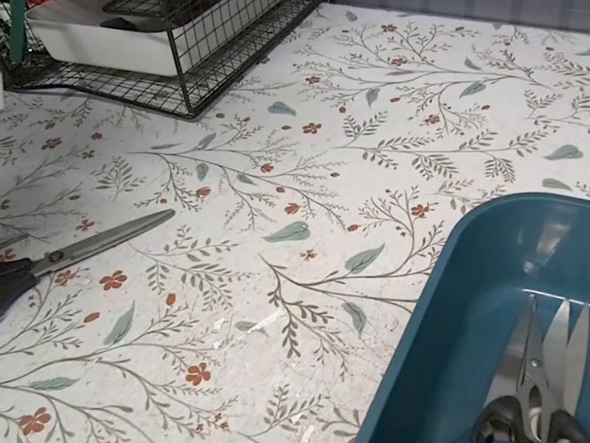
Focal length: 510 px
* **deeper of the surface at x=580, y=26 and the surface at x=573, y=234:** the surface at x=580, y=26
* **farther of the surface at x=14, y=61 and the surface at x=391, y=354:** the surface at x=14, y=61
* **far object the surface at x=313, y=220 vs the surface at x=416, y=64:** the surface at x=416, y=64
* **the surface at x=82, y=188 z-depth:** 48 cm
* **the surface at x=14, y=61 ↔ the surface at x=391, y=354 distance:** 47 cm
